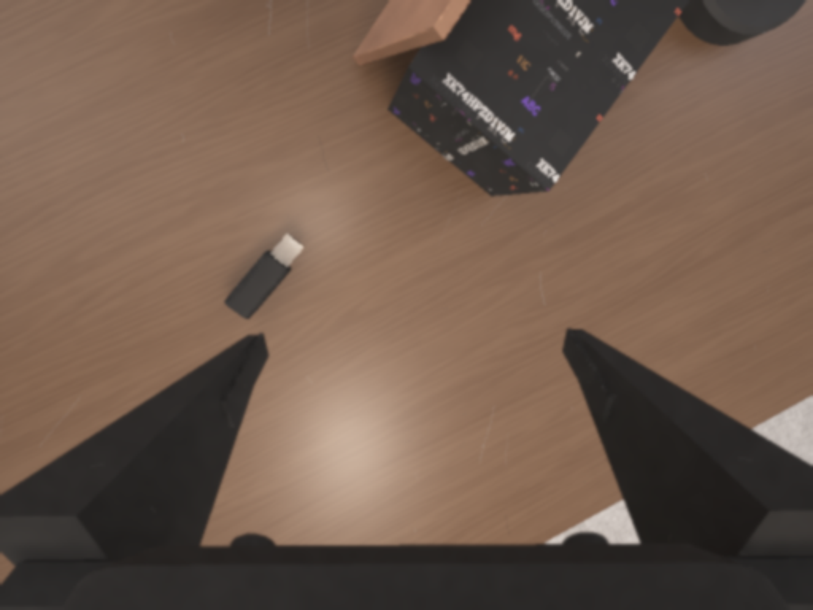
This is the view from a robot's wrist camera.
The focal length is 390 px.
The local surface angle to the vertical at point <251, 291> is 89°.
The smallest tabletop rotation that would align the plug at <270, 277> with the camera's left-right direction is 48°.
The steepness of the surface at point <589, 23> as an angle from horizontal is 0°.
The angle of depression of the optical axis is 73°.
